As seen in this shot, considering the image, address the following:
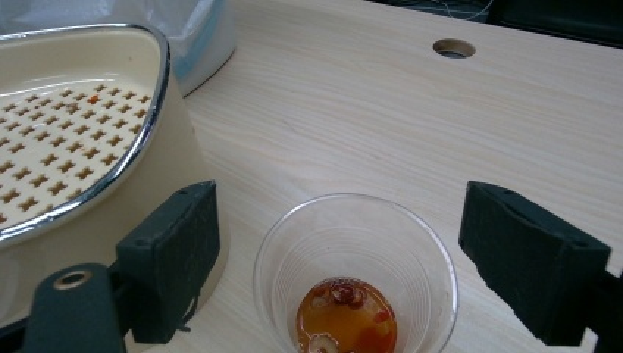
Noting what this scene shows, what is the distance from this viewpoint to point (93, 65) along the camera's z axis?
0.607 feet

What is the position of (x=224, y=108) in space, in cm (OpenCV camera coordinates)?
(-9.0, -7.2, 33.2)

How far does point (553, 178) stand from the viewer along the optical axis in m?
0.254

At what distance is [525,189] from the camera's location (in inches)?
9.81

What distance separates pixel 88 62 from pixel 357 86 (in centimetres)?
24.6

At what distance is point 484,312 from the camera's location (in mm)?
192

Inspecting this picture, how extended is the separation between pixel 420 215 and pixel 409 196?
0.062ft

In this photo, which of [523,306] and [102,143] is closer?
[523,306]

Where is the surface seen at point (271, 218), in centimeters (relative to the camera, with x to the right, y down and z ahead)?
(-3.0, 3.1, 24.2)

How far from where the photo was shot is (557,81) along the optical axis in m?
0.338

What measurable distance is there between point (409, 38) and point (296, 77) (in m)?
0.163

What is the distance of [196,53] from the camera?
0.318 m

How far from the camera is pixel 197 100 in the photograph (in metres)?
0.343

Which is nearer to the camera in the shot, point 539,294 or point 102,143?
point 539,294

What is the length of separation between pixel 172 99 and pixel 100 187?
59 mm

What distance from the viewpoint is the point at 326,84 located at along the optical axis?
35.1 cm

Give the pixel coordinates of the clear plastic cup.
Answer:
(356, 272)
